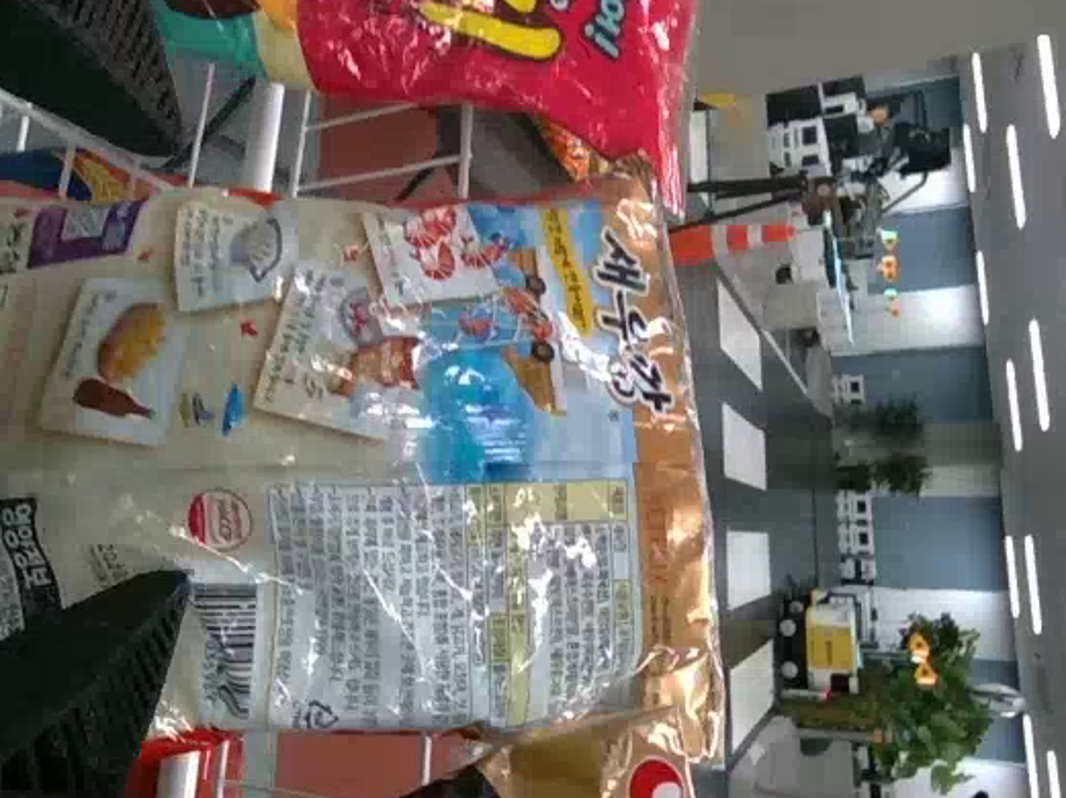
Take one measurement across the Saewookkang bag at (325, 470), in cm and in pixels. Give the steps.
Physical span ≈ 13.0 cm
Edge pixels: (315, 727), (337, 202)
Span in the image = sqrt((337 - 315)^2 + (727 - 202)^2) = 525 px
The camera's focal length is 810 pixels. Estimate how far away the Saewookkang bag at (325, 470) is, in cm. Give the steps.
Depth = focal length * physical span / span in the image = 810 * 13.0 / 525 = 20.1 cm
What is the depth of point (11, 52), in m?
0.13
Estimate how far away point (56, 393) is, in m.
0.19
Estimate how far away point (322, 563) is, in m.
0.19
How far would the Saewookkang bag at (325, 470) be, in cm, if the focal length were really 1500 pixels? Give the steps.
Depth = focal length * physical span / span in the image = 1500 * 13.0 / 525 = 37.1 cm
